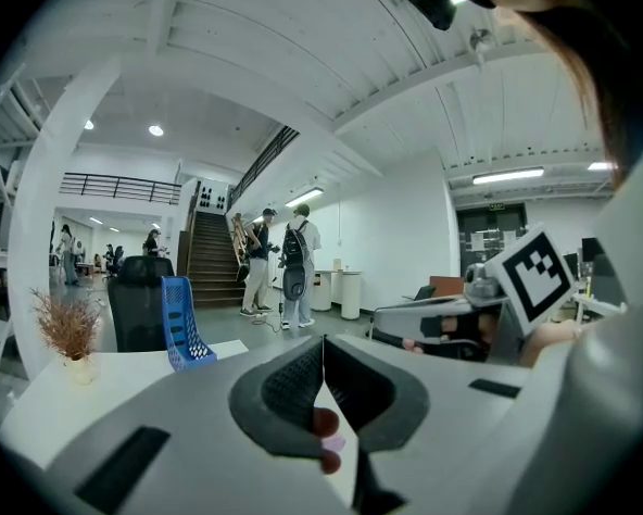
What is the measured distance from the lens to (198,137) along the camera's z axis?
4561mm

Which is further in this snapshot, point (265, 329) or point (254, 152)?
point (254, 152)

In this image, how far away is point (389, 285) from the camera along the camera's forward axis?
249.4 centimetres

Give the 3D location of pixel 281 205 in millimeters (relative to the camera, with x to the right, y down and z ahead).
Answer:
(-1198, -1561, 4747)

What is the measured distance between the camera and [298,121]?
4.810 ft

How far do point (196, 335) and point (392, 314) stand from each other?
579mm

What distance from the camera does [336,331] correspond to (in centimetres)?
203.7

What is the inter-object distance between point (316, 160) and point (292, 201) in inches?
49.48

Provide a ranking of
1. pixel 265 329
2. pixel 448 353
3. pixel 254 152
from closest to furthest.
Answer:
1. pixel 448 353
2. pixel 265 329
3. pixel 254 152

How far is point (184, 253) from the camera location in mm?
2190

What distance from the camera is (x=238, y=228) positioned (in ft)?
14.51

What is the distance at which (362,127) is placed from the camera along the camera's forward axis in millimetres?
1779

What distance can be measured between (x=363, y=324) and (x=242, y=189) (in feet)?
17.03

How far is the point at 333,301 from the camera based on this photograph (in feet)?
10.80

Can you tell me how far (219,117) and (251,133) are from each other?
132.0 centimetres

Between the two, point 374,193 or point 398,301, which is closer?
point 398,301

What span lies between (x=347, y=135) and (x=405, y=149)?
3.225 ft

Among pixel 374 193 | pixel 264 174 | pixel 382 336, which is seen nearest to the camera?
pixel 382 336

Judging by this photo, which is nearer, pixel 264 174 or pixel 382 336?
pixel 382 336

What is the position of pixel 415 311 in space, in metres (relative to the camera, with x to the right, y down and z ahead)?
(0.094, 0.054, 0.148)

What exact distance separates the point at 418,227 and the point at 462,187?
221.5 centimetres

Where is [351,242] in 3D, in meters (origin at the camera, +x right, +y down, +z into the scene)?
(0.566, -0.277, 3.061)

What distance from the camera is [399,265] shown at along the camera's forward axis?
2.40 metres
